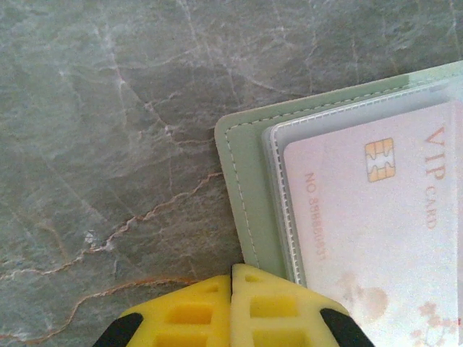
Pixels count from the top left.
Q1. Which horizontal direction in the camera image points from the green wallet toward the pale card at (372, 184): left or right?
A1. right

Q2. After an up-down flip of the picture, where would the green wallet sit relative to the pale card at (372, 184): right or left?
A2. left

